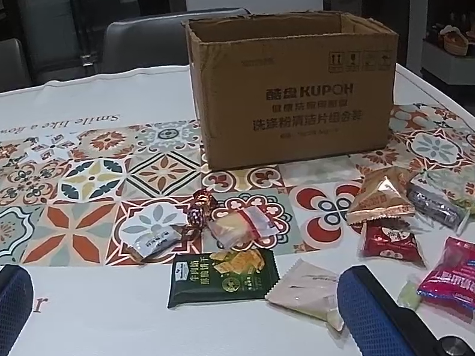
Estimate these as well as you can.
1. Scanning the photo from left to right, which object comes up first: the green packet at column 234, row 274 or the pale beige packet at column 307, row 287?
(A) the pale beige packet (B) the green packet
(B) the green packet
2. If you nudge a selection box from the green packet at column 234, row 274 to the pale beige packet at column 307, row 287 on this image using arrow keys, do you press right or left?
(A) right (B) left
(A) right
